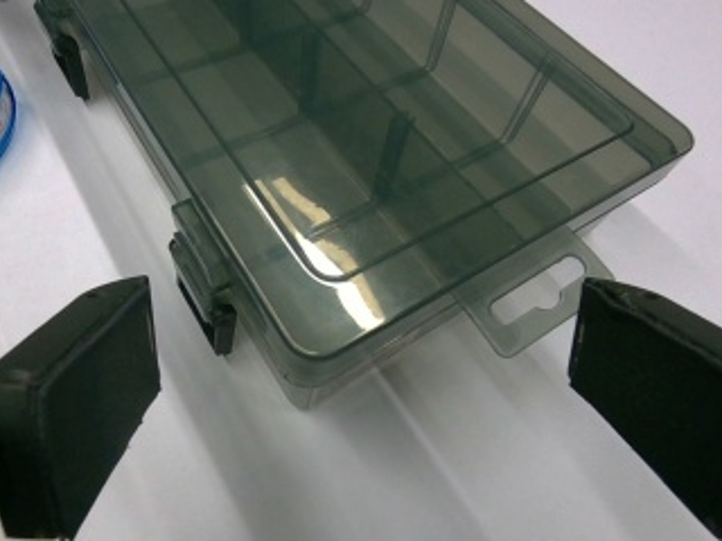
**For this image, determine the depth of the black latch @ [208, 285].**
11.3 cm.

**Ranking the point at [673, 68] and the point at [619, 102] by distance from the camera, which comes out farther?**
The point at [673, 68].

**If you stretched a string from the point at [558, 512] straight to the black latch @ [208, 285], how long would it be?**
10.9 cm.

**What's the camera's distance to the point at [62, 296]?**
14.0 cm.

**Tell me how far it is between the point at [62, 296] and the point at [161, 226].**
3.7 cm.

**Find the distance between the point at [558, 512] and the camera.**
13.4 cm.

**Not the pixel distance, the real one: how far is the point at [673, 68] from the point at [619, 102]?**
12.1 cm.

**In this image, is the point at [116, 411] over 4.9 cm away from the camera?**
Yes.

